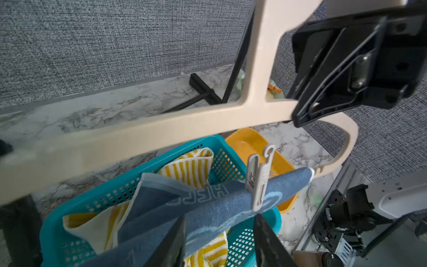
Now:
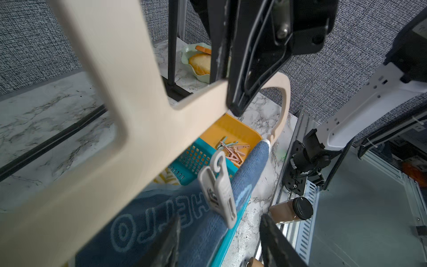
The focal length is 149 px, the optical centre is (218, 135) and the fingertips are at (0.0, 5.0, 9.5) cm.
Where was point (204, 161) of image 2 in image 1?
[234, 174]
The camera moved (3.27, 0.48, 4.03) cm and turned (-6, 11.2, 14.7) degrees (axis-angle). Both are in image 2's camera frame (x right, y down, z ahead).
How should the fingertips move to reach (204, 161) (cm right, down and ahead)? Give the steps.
Match in image 1: (234, 174)
Lens distortion: small
Without the rotation = (234, 174) rotated by (6, -11.2, -14.7) degrees = (212, 156)
Shift in x = 212 − 204 = 8 px, too small to triangulate
Depth by eye ≈ 34.4 cm
Right of the camera ≈ -3.1 cm
Down from the camera ≈ 5.5 cm
From the fingertips = (right, down, depth) − fingertips = (-3.1, 5.5, 34.4) − (0.0, 5.0, 9.5) = (-3.1, 0.5, 24.9) cm
Would the fingertips close on that exact spot? no
